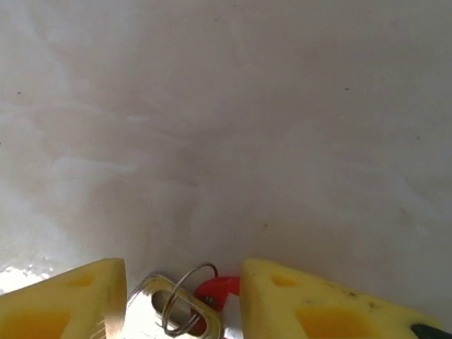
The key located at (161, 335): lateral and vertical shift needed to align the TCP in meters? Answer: Translate 0.005 m to the left and 0.023 m down.
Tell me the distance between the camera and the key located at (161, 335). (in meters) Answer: Its depth is about 0.107 m.
